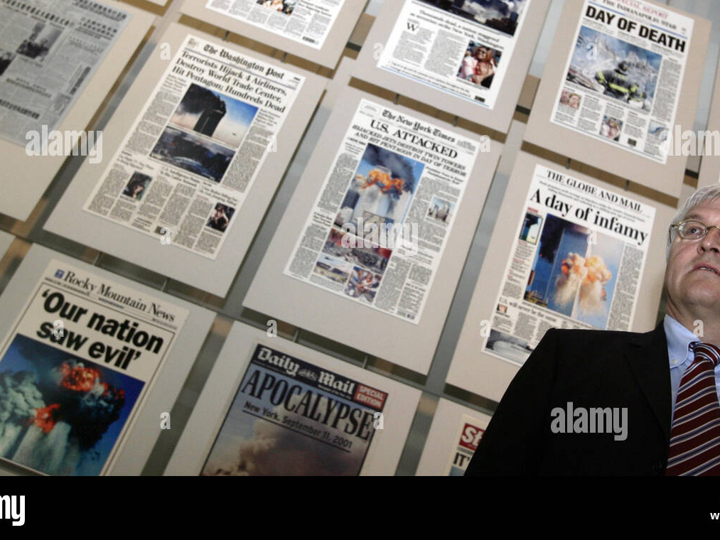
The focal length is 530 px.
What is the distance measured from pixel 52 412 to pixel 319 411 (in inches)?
40.7

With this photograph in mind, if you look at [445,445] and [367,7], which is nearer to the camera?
[445,445]

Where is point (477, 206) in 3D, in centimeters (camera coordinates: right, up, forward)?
(56, 30, 248)

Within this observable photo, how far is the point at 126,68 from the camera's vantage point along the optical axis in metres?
2.65

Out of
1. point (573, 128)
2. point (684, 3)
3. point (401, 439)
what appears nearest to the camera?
point (401, 439)

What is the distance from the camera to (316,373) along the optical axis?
2221 millimetres

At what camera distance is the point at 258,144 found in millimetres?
2498

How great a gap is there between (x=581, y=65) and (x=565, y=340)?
1.98 m

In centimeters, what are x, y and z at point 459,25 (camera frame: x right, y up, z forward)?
(53, 130, 279)

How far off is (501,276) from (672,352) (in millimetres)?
981

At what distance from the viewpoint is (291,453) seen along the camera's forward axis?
211 cm

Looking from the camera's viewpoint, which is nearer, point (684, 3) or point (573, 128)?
point (573, 128)

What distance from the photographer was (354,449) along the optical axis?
2.13m

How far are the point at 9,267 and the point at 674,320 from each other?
257 centimetres

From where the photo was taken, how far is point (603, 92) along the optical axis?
108 inches

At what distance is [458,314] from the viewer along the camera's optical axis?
2.38m

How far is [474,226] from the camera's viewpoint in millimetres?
2445

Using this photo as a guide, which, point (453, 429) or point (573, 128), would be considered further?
point (573, 128)

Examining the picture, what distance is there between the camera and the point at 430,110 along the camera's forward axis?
265 centimetres

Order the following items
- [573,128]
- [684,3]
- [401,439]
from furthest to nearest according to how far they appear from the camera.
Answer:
1. [684,3]
2. [573,128]
3. [401,439]

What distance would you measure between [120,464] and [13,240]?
1.08m

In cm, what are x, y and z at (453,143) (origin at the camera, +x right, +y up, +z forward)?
(46, 62, 259)

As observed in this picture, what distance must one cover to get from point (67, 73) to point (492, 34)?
2.12 metres
